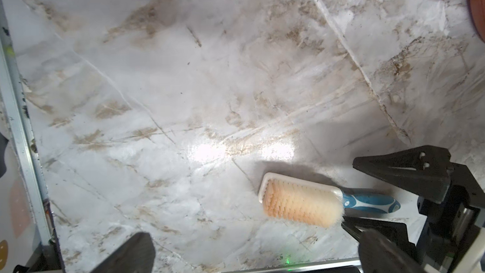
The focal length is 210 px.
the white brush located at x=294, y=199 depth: 22.0 cm
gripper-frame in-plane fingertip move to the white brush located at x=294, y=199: right 3.8 cm, down 7.8 cm
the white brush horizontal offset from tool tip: right 3.8 cm
